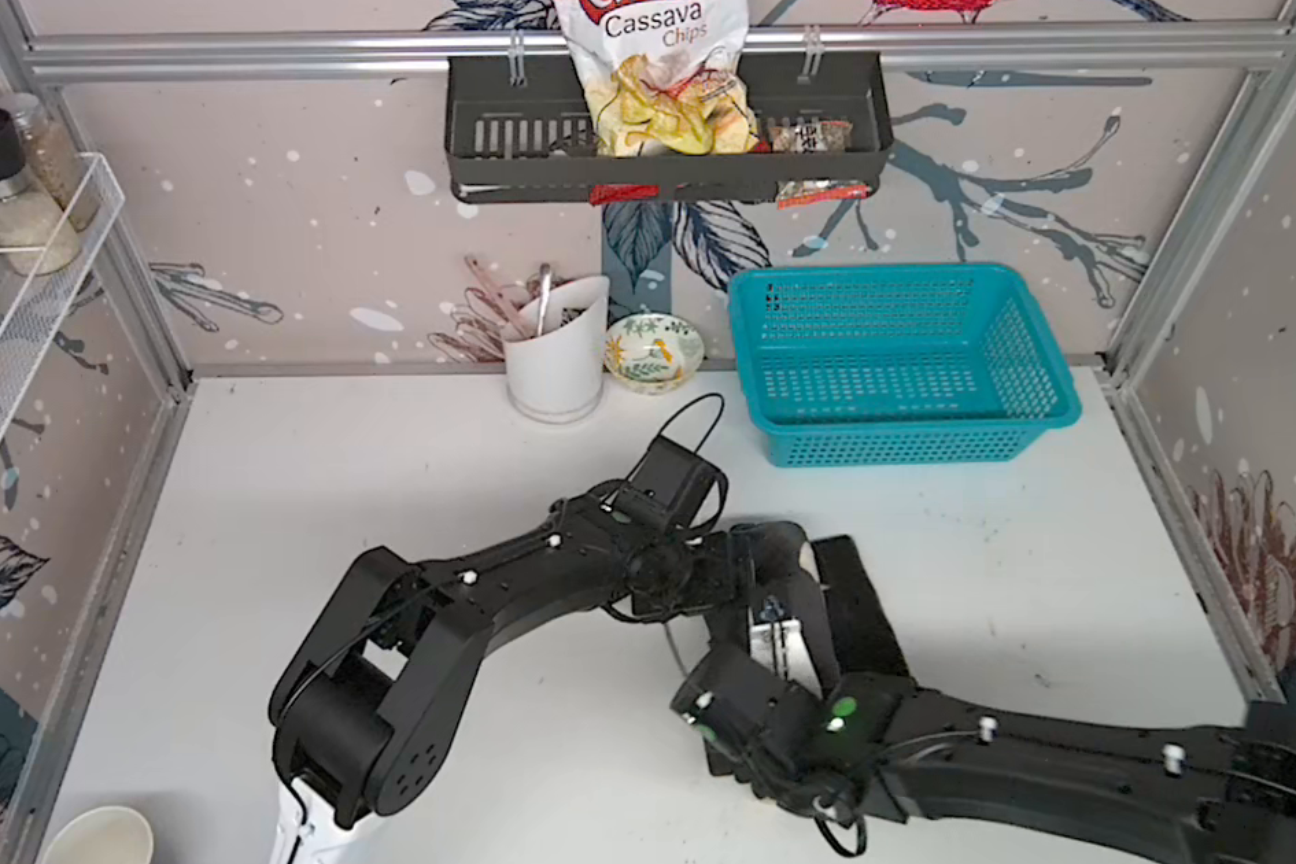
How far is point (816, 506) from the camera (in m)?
1.101
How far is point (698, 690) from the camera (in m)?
0.676
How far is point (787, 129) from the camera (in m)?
0.934
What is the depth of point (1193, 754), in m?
0.479
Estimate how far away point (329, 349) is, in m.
1.264
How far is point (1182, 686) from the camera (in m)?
0.977
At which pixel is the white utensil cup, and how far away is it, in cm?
(557, 376), 113.0 cm
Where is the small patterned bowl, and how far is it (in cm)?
(650, 351), 123.6 cm
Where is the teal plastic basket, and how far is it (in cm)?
(840, 364), 123.7 cm
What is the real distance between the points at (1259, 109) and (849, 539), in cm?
58.3
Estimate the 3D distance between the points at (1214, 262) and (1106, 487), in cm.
27.7
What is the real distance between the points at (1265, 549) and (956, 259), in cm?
45.4
